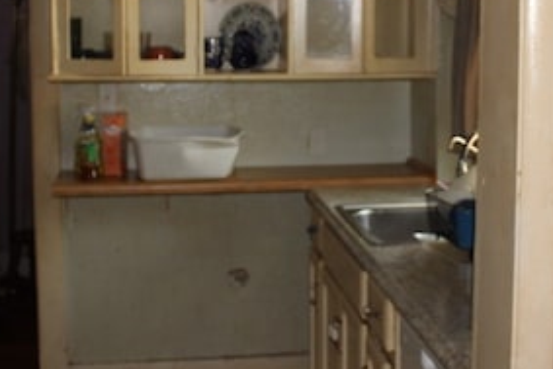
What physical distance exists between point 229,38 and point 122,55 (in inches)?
16.5

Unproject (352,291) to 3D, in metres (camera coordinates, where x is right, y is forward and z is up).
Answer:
(0.22, 2.94, -0.31)

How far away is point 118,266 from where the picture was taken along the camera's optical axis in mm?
4061

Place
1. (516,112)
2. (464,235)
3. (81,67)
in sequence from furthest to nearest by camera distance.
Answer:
(81,67)
(464,235)
(516,112)

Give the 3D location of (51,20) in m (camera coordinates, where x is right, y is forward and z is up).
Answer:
(-0.82, 3.73, 0.60)

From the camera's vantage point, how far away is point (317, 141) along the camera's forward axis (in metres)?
4.11

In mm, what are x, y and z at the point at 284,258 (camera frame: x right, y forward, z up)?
(34, 4134, -298)

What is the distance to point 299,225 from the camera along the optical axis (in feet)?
13.5

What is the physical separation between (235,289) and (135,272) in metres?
0.40

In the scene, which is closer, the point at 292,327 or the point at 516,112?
the point at 516,112

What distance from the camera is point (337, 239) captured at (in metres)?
3.25

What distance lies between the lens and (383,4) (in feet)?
12.5

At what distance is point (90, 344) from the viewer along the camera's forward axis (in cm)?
408

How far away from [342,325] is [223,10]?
1394 millimetres

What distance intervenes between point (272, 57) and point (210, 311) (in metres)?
1.06

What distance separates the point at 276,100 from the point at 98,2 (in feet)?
2.60

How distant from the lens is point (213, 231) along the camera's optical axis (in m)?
4.09

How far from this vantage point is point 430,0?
3734 millimetres

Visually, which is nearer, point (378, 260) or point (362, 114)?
point (378, 260)

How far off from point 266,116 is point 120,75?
25.9 inches

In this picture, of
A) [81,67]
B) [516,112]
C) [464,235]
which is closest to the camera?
[516,112]

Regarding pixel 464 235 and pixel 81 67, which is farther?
pixel 81 67

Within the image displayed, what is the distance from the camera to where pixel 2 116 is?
6.05m
